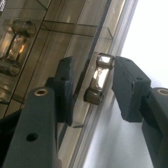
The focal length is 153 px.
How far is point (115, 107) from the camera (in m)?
0.108
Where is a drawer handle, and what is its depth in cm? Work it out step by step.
Pixel: (98, 78)
Opposite edges: (91, 103), (106, 54)
Apparent span = √((106 − 91)² + (103 − 54)²) = 51 px
Actual span ≈ 3.2 cm
Depth = focal length × actual span / apparent span = 153 × 3.2 / 51 = 9.6 cm
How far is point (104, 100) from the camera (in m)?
0.104
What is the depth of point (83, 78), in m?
0.097
